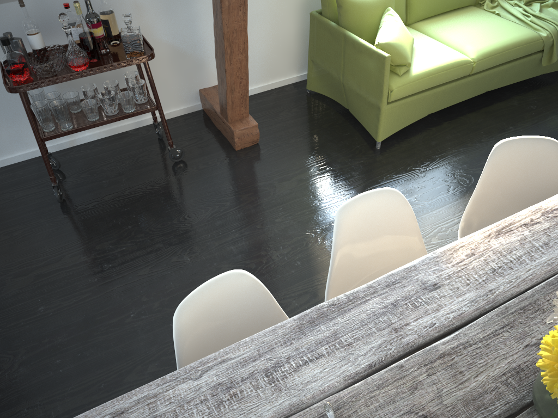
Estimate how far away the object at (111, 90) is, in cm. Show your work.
Endpoints: (116, 80), (116, 98)
Actual span ≈ 10.8 cm
Apparent span = 98 − 80 = 18 px
Focal length ≈ 480 px
Depth = focal length × actual span / apparent span = 480 × 10.8 / 18 = 288.0 cm
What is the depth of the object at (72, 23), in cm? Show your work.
Endpoints: (67, 2), (78, 44)
Actual span ≈ 23.1 cm
Apparent span = √((78 − 67)² + (44 − 2)²) = 43 px
Depth = focal length × actual span / apparent span = 480 × 23.1 / 43 = 257.9 cm
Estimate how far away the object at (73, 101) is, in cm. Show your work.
Endpoints: (72, 90), (72, 112)
Actual span ≈ 12.7 cm
Apparent span = 112 − 90 = 22 px
Depth = focal length × actual span / apparent span = 480 × 12.7 / 22 = 277.1 cm
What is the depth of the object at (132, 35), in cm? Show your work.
Endpoints: (126, 13), (137, 56)
Actual span ≈ 23.6 cm
Apparent span = √((137 − 126)² + (56 − 13)²) = 44 px
Depth = focal length × actual span / apparent span = 480 × 23.6 / 44 = 257.5 cm
